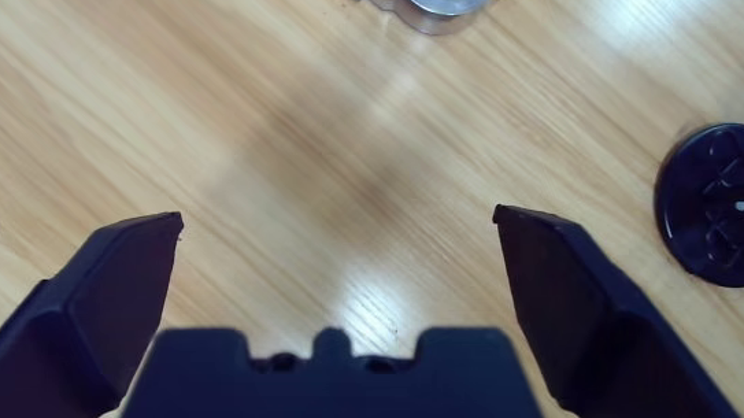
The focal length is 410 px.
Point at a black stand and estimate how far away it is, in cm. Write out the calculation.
Position in the image: (722, 204)
Opposite edges: (707, 128), (707, 280)
Size in pixels = 280 − 128 = 152 px
True size ≈ 10.2 cm
Depth = focal length × true size ÷ size in pixels = 410 × 10.2 ÷ 152 = 27.5 cm
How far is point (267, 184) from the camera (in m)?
0.27
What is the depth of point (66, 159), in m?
0.27
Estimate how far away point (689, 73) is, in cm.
27.7
